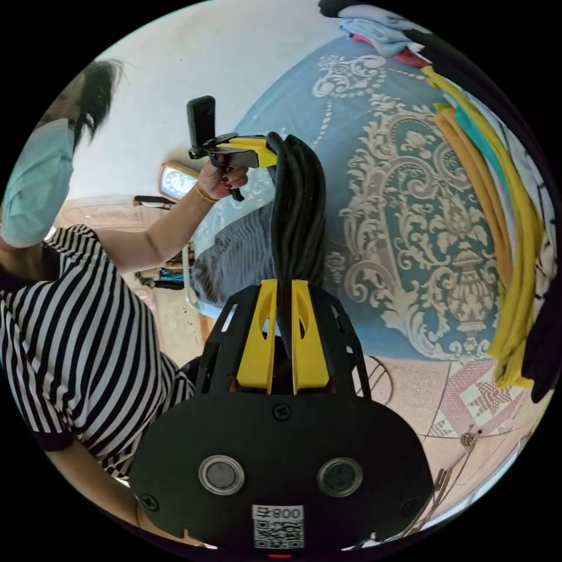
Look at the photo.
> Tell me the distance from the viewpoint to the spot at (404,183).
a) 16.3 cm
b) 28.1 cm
a
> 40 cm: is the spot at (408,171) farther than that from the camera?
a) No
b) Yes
a
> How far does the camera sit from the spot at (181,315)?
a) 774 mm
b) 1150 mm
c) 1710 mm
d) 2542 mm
d
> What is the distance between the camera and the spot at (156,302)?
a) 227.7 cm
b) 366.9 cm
a
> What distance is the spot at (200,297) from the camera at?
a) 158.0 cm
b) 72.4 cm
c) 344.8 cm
b
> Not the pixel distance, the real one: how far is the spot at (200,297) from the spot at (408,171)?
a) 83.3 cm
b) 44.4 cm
a
